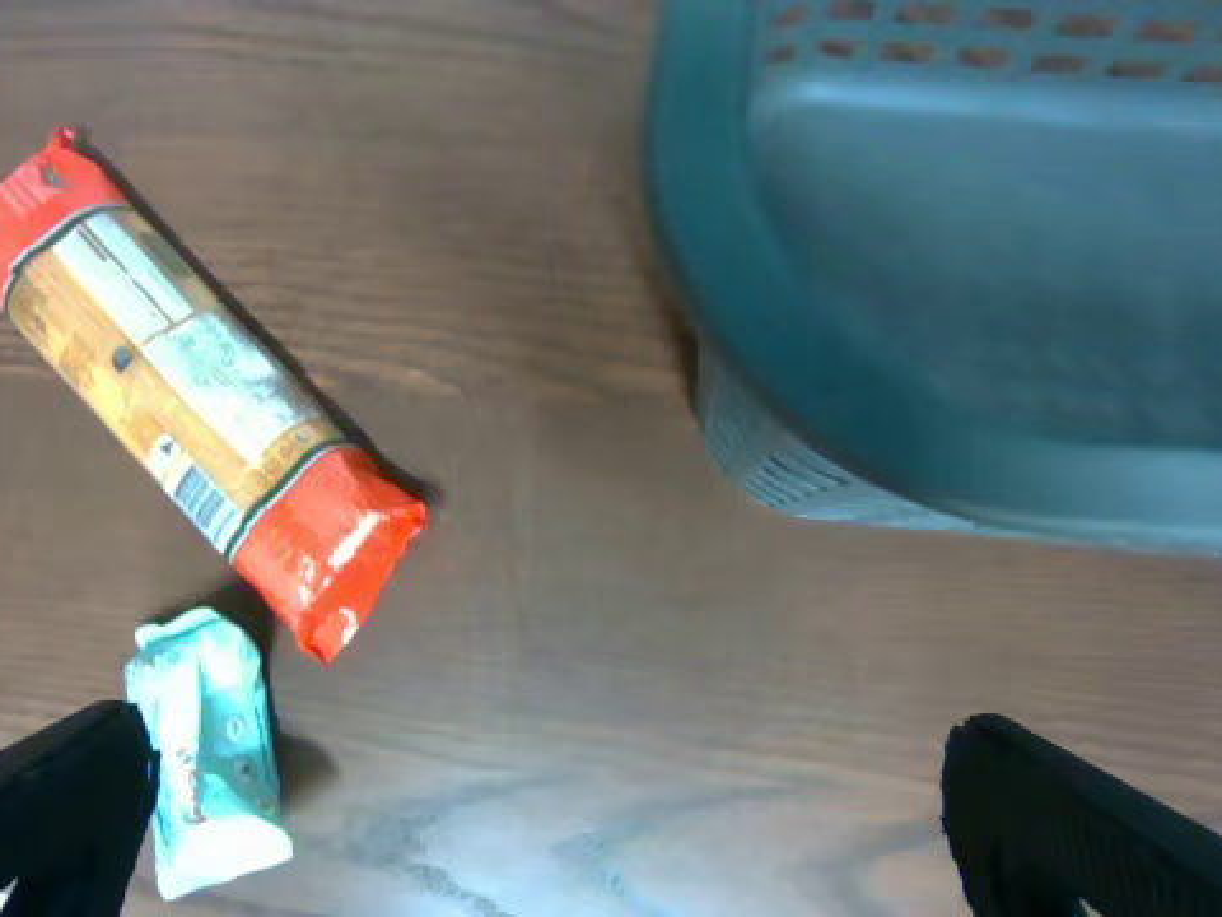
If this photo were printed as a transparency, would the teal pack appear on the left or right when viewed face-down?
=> Right.
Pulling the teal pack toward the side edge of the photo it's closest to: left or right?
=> Left.
